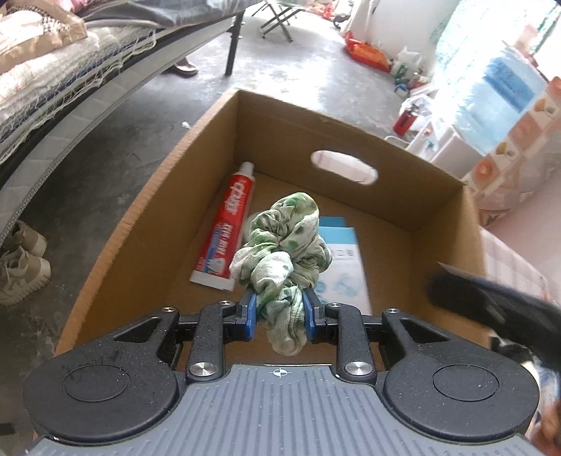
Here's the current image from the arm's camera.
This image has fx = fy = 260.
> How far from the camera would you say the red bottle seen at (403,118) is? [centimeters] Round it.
Approx. 116 cm
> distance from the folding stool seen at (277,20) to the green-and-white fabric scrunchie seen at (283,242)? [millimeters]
Approx. 1993 mm
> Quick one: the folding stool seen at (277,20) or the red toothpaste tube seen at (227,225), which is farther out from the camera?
The folding stool
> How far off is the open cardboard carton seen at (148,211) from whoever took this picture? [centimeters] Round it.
Approx. 15 cm
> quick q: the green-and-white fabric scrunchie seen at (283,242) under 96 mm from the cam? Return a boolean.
False
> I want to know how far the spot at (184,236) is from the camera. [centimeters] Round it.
Approx. 23 cm
